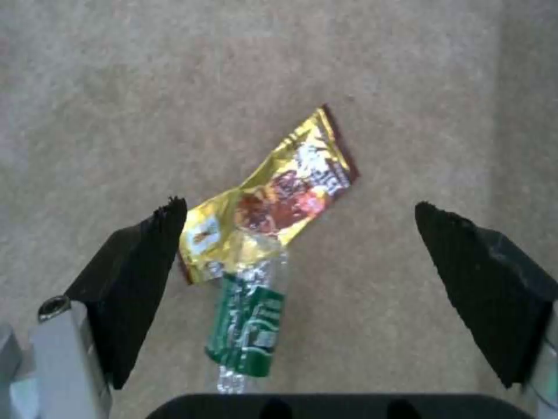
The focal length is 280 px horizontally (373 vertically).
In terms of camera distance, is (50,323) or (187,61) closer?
(50,323)

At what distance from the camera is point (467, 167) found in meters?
0.349

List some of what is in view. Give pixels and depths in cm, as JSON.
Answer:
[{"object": "wrapper", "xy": [279, 198], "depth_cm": 30.7}, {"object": "bottle", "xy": [250, 320], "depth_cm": 22.8}]

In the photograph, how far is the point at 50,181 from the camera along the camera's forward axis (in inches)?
11.67

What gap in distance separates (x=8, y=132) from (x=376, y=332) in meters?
0.425

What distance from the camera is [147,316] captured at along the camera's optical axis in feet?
0.307

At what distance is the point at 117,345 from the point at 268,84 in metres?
0.308

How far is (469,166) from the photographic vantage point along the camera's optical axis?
34.9cm

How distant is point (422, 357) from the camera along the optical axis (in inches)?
11.63

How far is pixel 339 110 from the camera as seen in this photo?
0.349m

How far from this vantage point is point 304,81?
353 mm

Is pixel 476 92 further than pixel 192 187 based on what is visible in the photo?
Yes

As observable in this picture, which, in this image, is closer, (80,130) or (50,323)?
(50,323)

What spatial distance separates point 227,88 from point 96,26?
0.558ft

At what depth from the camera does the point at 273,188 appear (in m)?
0.306

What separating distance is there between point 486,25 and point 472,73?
0.070 metres

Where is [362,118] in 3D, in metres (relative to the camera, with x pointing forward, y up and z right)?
(0.350, 0.086, 0.103)

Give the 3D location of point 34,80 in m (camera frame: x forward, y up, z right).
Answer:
(0.319, 0.111, -0.278)
